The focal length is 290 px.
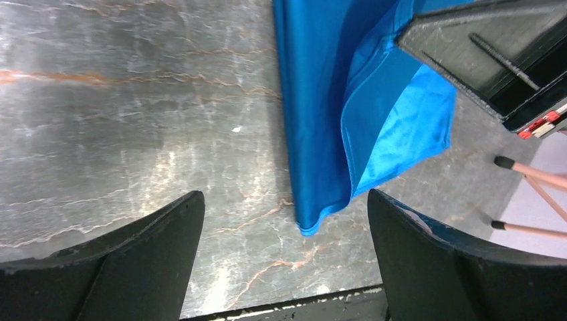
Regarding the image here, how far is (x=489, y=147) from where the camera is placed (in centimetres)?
47.2

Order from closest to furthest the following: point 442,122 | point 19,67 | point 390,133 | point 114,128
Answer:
1. point 19,67
2. point 114,128
3. point 390,133
4. point 442,122

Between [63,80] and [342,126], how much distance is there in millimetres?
175

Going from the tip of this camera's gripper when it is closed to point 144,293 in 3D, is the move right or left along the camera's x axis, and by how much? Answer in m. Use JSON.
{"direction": "left", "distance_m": 0.042}

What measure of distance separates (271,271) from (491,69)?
9.11 inches

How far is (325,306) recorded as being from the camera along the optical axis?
0.352 meters

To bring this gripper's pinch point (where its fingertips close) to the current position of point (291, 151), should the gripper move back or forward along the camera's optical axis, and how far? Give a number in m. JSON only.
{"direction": "forward", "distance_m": 0.074}

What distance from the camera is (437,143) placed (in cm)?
35.2

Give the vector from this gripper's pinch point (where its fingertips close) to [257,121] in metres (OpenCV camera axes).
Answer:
(-0.019, -0.047, 0.055)

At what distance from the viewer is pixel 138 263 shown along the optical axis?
0.084m

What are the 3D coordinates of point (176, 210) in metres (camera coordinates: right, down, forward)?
(-0.044, 0.020, 0.115)

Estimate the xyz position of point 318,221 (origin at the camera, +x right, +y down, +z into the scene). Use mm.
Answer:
(28, 54, 262)

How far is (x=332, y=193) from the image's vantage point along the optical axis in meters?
0.258

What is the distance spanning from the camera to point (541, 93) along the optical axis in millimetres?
157

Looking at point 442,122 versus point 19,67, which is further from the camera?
point 442,122

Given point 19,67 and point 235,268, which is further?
point 235,268

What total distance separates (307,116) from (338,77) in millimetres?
39

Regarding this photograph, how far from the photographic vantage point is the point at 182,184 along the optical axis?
190 millimetres

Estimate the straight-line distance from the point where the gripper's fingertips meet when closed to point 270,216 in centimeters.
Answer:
10.1

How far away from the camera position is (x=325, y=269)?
32.3 centimetres

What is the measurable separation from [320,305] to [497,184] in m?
0.450

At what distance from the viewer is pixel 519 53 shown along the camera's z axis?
0.157 m

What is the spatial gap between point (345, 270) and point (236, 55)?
27.9 cm

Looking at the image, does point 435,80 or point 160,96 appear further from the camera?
point 435,80

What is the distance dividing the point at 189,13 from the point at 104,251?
5.18 inches

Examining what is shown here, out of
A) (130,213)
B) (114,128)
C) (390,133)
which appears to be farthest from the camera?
(390,133)

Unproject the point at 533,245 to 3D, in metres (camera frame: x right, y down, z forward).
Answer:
(0.546, 0.186, 0.635)
